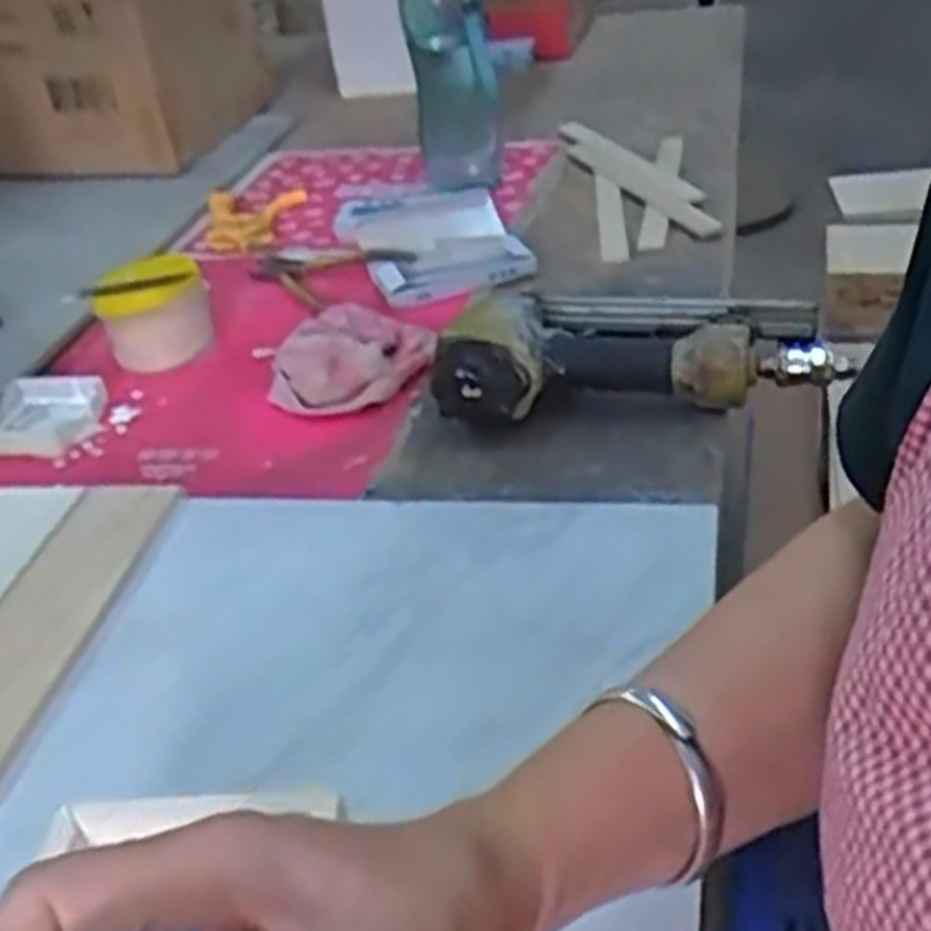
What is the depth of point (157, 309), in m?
0.831
